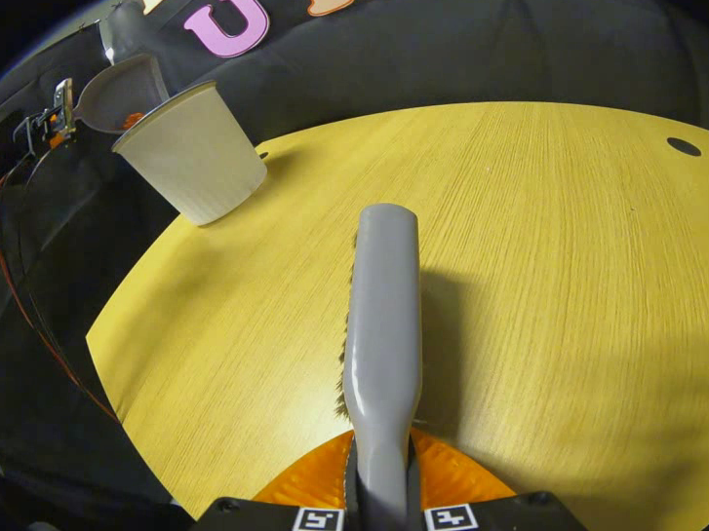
Question: In terms of distance from the camera, does the spot at pixel (556, 389) exceed the spot at pixel (331, 264)? (Y/N)
Answer: N

Question: At what distance from the camera does the bin appear? (Use "can't see it" if it's out of view.)
Answer: 307 mm

